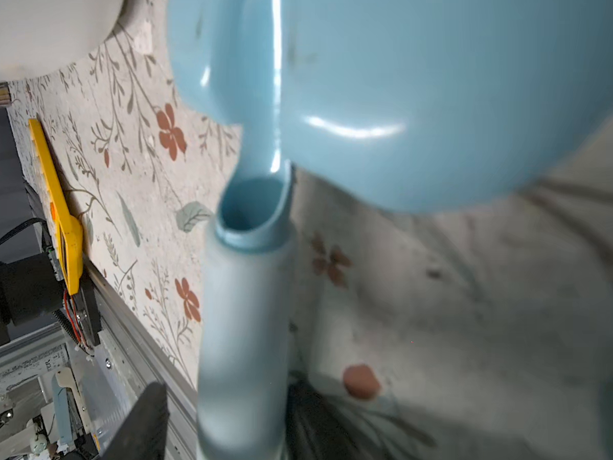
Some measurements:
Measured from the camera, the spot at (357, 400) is 84 mm away.
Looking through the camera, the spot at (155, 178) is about 126 mm away.
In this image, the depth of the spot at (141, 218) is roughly 148 mm.
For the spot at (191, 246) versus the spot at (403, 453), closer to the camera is the spot at (403, 453).
